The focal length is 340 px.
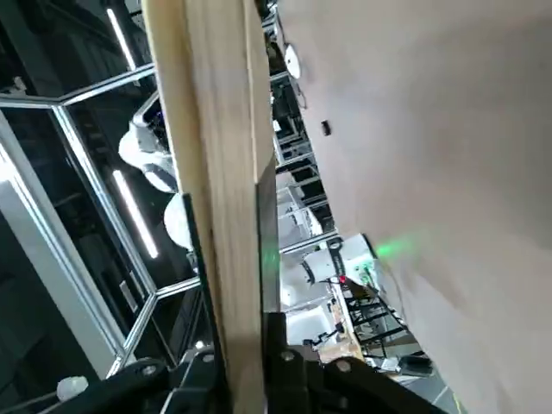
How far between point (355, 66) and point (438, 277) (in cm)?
51.0

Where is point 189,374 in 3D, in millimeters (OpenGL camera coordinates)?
(-26, -50, -100)

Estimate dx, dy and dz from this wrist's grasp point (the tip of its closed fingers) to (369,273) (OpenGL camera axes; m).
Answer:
(0.349, -0.186, -1.073)

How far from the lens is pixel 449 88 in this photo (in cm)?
45.5

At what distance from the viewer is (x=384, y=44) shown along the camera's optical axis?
0.599 metres

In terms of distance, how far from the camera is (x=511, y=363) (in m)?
0.534

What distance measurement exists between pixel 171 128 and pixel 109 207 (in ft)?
6.436

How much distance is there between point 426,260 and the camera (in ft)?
2.457

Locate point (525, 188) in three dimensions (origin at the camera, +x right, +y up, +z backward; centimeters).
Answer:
(28.4, 2.3, -37.8)

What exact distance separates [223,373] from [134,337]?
5.601ft

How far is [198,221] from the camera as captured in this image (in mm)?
82

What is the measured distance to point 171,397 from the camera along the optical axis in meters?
0.084

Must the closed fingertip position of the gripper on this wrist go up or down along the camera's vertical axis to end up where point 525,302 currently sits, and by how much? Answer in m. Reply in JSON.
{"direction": "down", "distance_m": 0.072}

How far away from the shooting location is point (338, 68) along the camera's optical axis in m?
0.915

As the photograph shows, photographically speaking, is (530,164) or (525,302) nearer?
(530,164)

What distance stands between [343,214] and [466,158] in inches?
44.48

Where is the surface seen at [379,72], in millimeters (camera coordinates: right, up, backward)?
(204, 271, -660)

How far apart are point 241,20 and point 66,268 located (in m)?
1.503

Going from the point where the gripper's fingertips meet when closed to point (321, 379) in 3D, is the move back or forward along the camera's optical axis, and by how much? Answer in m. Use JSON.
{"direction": "back", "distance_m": 0.051}

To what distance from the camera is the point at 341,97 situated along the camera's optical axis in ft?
3.192

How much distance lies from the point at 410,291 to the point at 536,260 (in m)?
0.576

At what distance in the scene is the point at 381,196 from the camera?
91.4 cm

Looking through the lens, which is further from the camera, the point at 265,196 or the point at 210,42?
the point at 265,196

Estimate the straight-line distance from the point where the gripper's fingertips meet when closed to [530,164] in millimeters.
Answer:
363

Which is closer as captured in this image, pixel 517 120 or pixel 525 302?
pixel 517 120

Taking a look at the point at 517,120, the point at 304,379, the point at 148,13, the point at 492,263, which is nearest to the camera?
the point at 148,13

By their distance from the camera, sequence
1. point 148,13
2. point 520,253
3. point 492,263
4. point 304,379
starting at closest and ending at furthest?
point 148,13 → point 304,379 → point 520,253 → point 492,263
